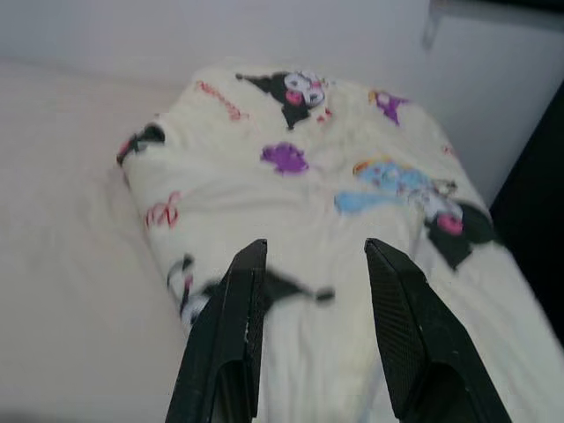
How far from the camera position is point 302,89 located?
83.5cm

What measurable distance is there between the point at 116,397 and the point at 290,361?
0.561 feet

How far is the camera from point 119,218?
1.663ft

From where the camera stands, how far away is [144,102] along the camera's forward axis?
838 mm

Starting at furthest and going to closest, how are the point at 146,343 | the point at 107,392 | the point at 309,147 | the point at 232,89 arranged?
the point at 232,89 → the point at 309,147 → the point at 146,343 → the point at 107,392

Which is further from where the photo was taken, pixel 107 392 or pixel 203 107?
pixel 203 107

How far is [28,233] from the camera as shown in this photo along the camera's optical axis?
0.463 meters

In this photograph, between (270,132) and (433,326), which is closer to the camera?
(433,326)

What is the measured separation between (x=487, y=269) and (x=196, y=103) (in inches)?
23.42

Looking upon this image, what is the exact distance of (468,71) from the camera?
90.7 cm

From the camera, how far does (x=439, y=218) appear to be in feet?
1.809

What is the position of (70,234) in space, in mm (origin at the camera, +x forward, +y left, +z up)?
(470, 281, -36)

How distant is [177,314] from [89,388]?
0.103 m

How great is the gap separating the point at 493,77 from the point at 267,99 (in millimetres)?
592

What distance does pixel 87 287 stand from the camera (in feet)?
1.344

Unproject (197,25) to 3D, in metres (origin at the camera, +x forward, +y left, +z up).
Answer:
(0.883, 0.210, 0.453)

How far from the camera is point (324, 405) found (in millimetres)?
260

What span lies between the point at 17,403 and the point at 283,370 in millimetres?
233

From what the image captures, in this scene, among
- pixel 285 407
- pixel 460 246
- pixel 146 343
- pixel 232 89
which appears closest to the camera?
pixel 285 407

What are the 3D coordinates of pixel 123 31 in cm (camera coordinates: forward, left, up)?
(89.9, 40.2, 44.6)

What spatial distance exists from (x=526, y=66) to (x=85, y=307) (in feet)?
3.519

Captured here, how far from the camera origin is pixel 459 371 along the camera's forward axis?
6.5 cm

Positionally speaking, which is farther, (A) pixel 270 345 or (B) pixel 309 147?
(B) pixel 309 147
